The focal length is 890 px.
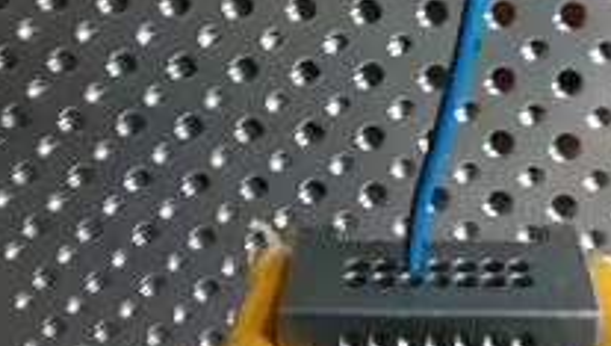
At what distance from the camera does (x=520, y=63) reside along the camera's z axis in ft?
0.840

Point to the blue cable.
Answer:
(470, 28)

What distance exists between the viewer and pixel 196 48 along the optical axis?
0.284m

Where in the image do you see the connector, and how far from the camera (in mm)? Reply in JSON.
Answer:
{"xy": [438, 294], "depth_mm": 110}

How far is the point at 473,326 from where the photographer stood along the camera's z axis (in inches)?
4.24

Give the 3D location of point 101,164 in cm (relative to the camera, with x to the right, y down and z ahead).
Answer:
(-6.7, -0.3, 30.9)

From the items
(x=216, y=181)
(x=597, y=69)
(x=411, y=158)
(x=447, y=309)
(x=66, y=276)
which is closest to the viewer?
(x=447, y=309)

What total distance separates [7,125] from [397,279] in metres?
0.230

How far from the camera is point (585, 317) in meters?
0.106

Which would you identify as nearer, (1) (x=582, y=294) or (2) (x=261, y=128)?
(1) (x=582, y=294)

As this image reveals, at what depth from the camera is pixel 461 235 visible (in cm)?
28.4

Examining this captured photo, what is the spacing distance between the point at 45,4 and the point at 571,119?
0.551 feet

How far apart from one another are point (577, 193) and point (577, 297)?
166 mm

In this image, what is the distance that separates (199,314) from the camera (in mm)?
322

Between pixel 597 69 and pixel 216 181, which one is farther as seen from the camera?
pixel 216 181

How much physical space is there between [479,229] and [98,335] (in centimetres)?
14.8

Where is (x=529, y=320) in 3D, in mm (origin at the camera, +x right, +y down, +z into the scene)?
(27, 18, 106)

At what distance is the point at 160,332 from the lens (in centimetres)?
33.4

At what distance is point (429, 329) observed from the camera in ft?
0.355
